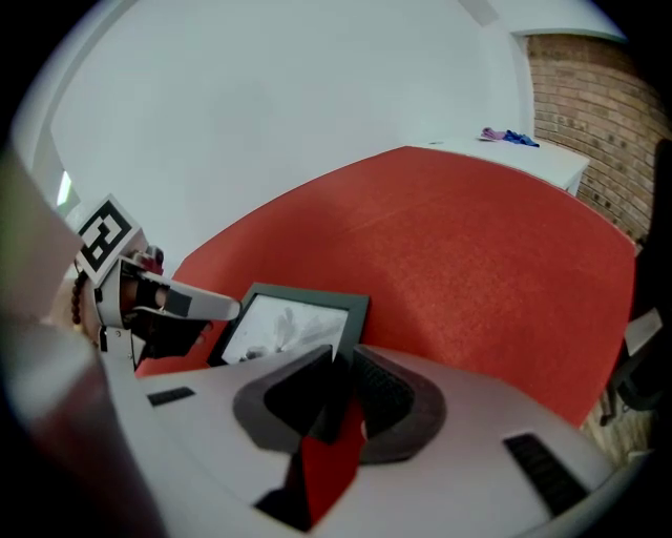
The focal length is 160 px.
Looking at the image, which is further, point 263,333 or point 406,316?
point 263,333

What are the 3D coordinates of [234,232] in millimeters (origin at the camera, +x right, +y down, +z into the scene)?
(-369, -123, 494)

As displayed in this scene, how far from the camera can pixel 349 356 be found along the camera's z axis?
0.12 m

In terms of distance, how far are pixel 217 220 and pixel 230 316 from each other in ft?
2.17

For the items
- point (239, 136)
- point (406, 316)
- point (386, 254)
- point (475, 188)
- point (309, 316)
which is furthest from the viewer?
point (239, 136)

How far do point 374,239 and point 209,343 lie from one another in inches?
10.78

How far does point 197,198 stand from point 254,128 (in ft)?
1.19

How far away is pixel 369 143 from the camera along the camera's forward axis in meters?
0.55

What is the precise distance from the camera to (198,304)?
117 mm

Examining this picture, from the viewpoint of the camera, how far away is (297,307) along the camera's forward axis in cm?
16.2

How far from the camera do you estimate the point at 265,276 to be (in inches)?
9.35

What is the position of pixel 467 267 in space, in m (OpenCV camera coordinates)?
(0.127, 0.000, 0.132)

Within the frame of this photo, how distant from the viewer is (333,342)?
12.7 centimetres

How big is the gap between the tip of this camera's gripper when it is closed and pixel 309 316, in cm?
5.0

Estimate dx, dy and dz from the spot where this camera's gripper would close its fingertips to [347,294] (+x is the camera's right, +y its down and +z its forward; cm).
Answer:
(1.4, -2.7, 4.7)

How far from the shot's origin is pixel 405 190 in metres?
0.28

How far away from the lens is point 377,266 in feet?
0.57

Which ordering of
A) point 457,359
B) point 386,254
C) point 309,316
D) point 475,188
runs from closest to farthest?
point 457,359
point 309,316
point 386,254
point 475,188

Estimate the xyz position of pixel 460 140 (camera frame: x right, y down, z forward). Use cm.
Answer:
(51.6, -54.4, 46.6)

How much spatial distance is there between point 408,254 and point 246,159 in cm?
66.0

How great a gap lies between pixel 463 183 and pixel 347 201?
0.779ft

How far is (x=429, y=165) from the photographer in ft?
1.10

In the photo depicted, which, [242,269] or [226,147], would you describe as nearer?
[242,269]

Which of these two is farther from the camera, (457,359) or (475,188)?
(475,188)

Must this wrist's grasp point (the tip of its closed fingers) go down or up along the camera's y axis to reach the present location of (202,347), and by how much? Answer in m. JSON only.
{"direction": "down", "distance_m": 0.063}

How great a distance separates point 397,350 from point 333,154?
678mm

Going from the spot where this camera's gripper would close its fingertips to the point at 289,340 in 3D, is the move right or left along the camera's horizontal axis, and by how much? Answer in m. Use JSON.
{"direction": "left", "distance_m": 0.041}
